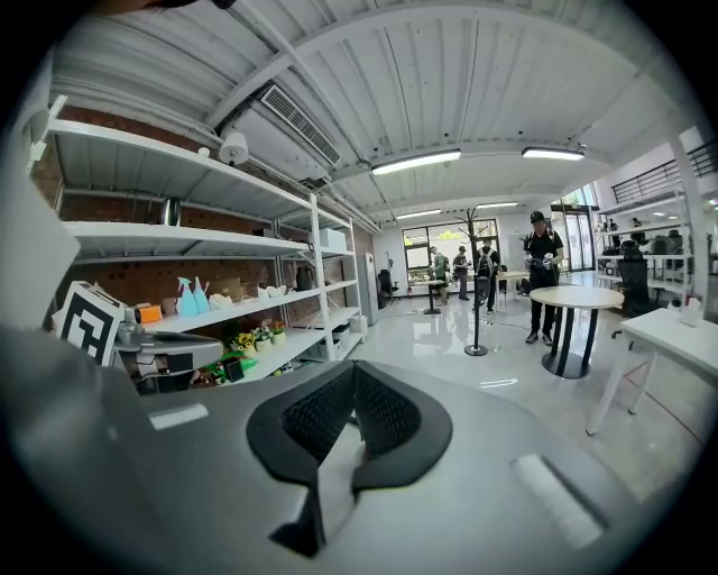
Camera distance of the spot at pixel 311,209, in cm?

149.9 centimetres

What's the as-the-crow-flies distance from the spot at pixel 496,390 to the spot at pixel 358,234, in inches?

173.5 inches

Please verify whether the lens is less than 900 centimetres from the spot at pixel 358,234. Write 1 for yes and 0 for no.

1

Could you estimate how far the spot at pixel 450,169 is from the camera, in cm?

244.9 centimetres

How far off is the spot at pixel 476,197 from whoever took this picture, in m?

3.185 metres

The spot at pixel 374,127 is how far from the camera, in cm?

156.7 centimetres

